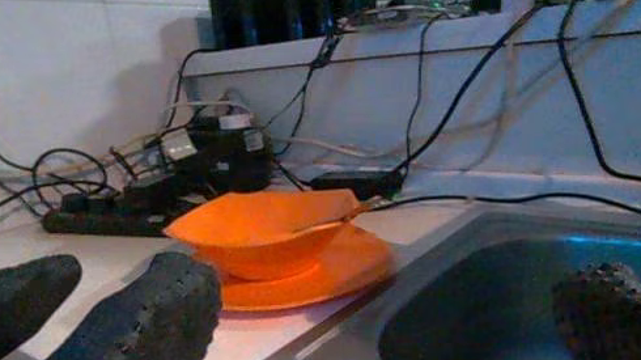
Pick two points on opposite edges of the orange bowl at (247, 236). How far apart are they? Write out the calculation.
True size ~ 14.9 cm
Endpoints: (177, 239), (337, 233)
Size in pixels = sqrt((337 - 177)**2 + (239 - 233)**2) = 160 px
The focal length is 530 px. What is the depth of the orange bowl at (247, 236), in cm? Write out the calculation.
Depth = focal length * true size / size in pixels = 530 * 14.9 / 160 = 49.4 cm
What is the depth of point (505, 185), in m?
0.691
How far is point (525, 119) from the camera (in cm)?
65.0
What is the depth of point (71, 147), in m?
0.865
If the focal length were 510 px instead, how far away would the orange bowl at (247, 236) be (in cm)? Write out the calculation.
Depth = focal length * true size / size in pixels = 510 * 14.9 / 160 = 47.5 cm
